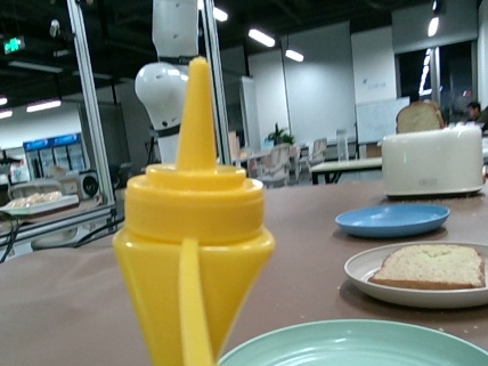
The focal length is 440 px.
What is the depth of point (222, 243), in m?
0.121
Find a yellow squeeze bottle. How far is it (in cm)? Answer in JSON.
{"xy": [193, 245], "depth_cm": 11.8}
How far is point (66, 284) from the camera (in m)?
0.704
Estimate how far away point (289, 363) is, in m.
0.353
